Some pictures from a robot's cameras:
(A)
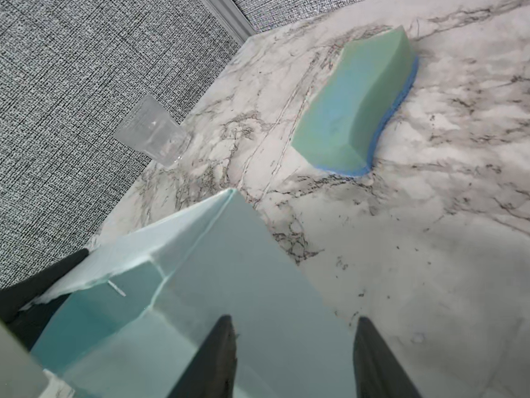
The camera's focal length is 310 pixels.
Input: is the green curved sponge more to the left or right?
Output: Right
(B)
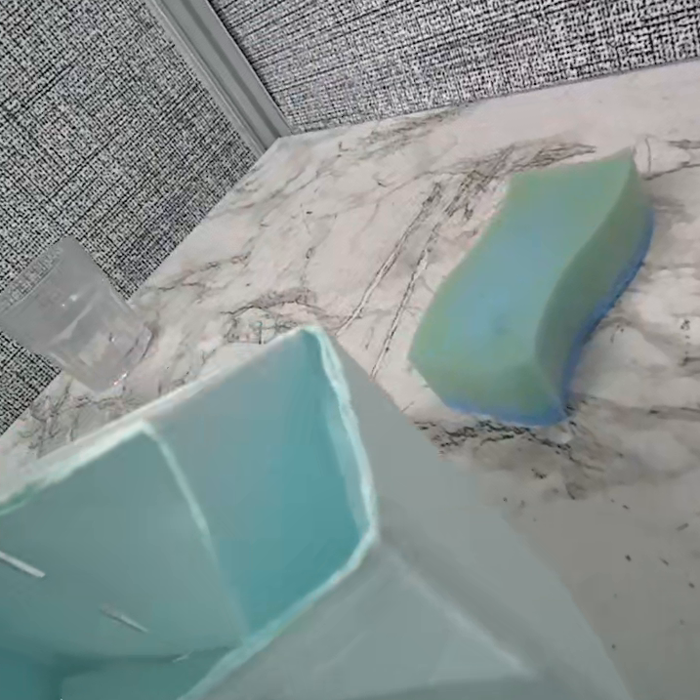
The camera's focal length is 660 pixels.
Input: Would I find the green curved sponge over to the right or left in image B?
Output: Right
